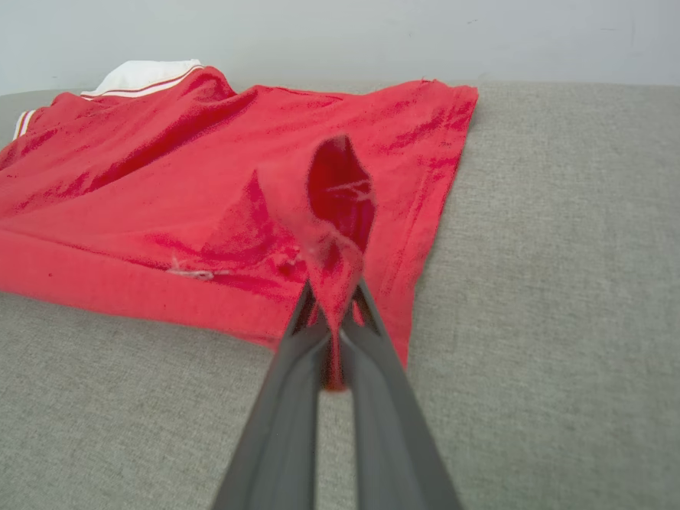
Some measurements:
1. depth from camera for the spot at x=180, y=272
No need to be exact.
19cm
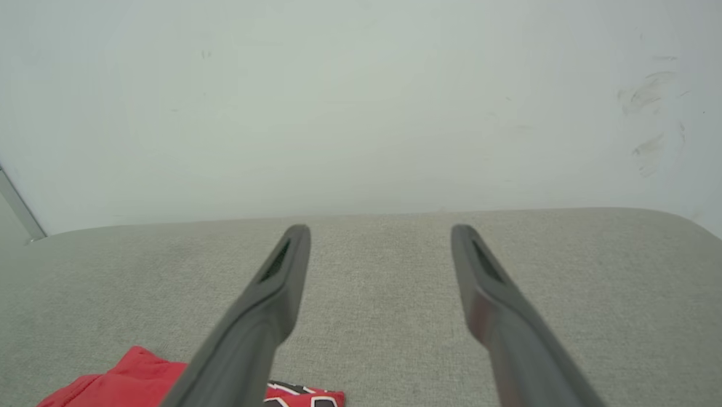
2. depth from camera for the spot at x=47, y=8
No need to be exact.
68cm
